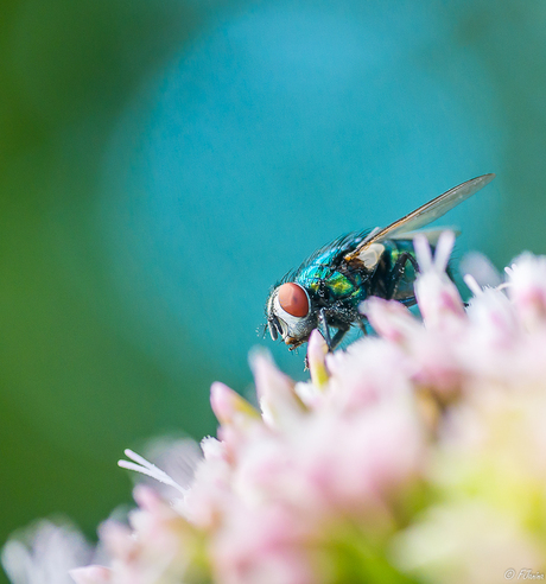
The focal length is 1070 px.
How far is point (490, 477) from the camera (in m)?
0.024
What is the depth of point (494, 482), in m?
0.024
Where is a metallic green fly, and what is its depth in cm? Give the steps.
Pixel: (356, 274)
Endpoints: (271, 334), (494, 177)
Apparent size = √((494 − 271)² + (334 − 177)²) = 273 px
Actual size ≈ 1.1 cm
Depth = focal length × actual size / apparent size = 1070 × 1.1 / 273 = 4.3 cm
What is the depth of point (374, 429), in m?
0.024
